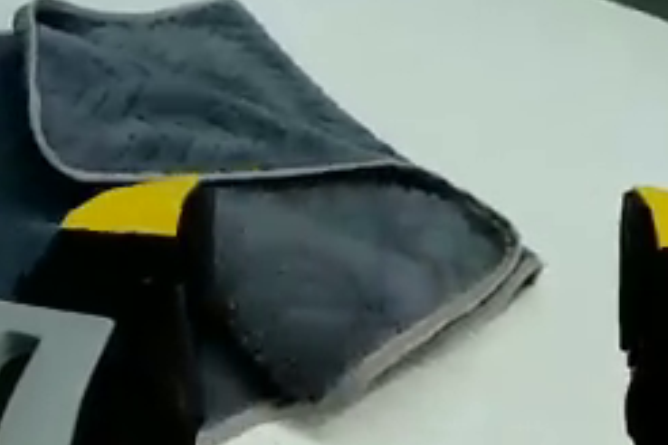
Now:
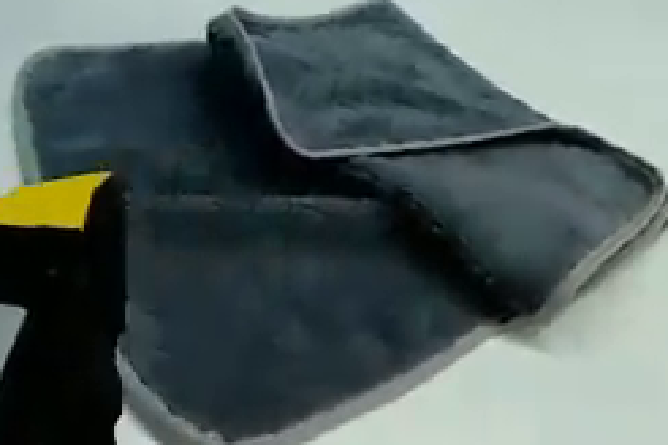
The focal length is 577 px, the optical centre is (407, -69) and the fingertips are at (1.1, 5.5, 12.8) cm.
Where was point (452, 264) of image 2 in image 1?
[221, 330]
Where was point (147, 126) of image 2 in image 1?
out of view
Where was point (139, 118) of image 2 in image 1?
out of view
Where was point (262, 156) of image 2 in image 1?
[41, 169]
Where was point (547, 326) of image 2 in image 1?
[337, 415]
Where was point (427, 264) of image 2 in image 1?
[198, 324]
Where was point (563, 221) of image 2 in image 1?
[370, 289]
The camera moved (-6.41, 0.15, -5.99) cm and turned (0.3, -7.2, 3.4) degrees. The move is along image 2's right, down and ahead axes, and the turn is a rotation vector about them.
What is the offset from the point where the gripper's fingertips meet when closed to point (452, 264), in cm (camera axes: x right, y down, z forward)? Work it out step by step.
In image 1: (221, 330)
Lens distortion: too large to triangulate
Depth ≈ 26.1 cm
Right of the camera ≈ 2.3 cm
Down from the camera ≈ 17.2 cm
From the fingertips = (right, down, depth) - fingertips = (2.3, 17.2, 26.1) - (1.1, 5.5, 12.8) = (1.2, 11.7, 13.3) cm
Between the fingers? no
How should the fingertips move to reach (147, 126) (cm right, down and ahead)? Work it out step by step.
In image 1: out of view, so can't triangulate
Depth ≈ 31.2 cm
Right of the camera ≈ -15.8 cm
Down from the camera ≈ 11.9 cm
From the fingertips = (right, down, depth) - fingertips = (-15.8, 11.9, 31.2) - (1.1, 5.5, 12.8) = (-16.9, 6.4, 18.4) cm
Between the fingers? no
